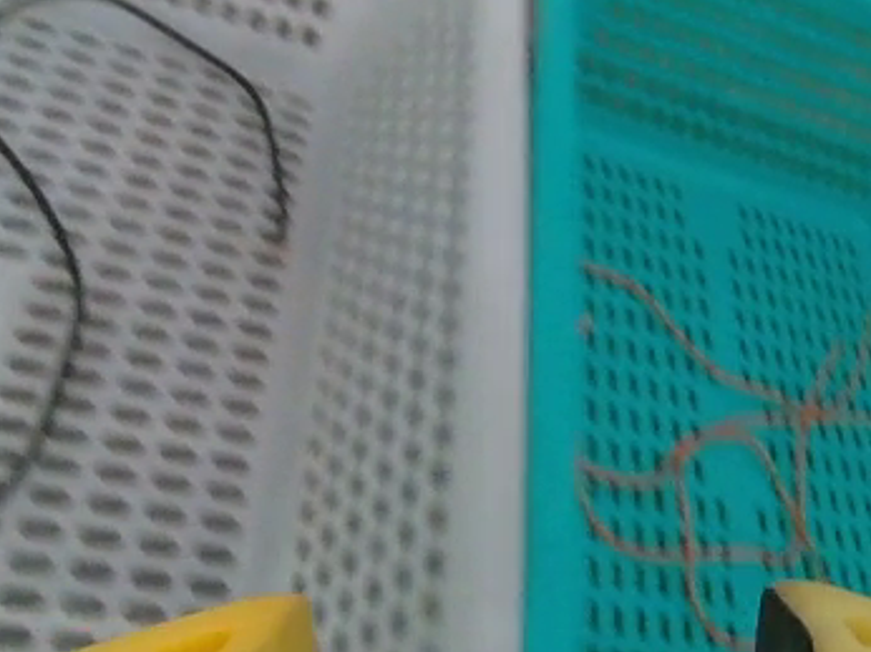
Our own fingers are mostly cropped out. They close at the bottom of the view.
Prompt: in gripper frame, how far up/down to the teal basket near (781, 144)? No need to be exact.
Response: down: 8 centimetres

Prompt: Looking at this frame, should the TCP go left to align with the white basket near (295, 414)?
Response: yep

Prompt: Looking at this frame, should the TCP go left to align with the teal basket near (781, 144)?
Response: nope

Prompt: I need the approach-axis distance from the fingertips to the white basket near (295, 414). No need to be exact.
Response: 19 centimetres

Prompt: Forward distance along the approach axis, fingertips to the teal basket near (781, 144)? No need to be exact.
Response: 37 centimetres

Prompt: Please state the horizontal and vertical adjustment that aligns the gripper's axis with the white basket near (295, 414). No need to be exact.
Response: left: 8 centimetres, then down: 11 centimetres

